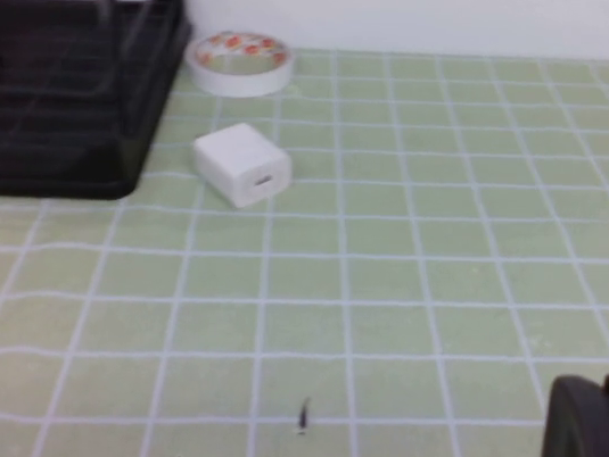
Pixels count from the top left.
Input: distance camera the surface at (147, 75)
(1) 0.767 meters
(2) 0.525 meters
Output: 2
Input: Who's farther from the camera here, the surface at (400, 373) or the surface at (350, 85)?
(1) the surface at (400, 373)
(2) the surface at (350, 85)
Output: 2
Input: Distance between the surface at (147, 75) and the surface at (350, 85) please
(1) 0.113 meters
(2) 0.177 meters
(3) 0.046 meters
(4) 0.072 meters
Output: 2
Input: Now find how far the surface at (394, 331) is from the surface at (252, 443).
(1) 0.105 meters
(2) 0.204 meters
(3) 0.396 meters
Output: 1
